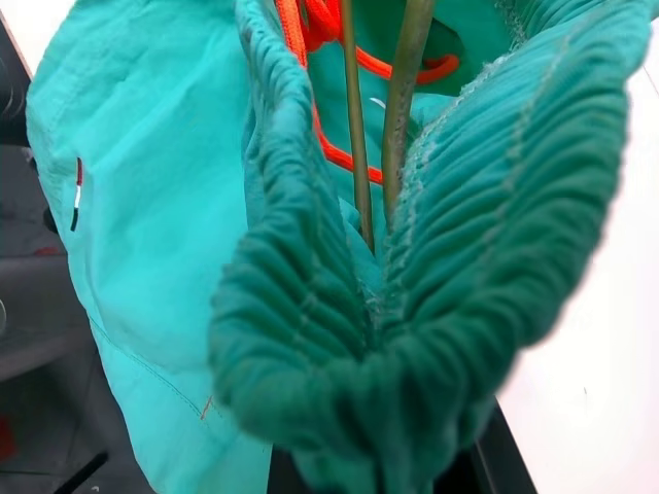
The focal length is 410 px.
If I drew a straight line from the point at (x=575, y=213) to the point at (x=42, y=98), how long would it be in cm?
20.4
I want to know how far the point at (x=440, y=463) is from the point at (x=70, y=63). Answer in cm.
20.5
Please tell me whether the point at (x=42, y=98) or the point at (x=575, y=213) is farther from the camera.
point at (x=42, y=98)
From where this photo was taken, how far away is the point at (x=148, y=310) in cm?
15.8
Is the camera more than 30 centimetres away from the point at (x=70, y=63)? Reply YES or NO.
NO
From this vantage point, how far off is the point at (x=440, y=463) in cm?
6.1
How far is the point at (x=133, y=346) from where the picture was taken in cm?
16.1
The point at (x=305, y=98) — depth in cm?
7.6
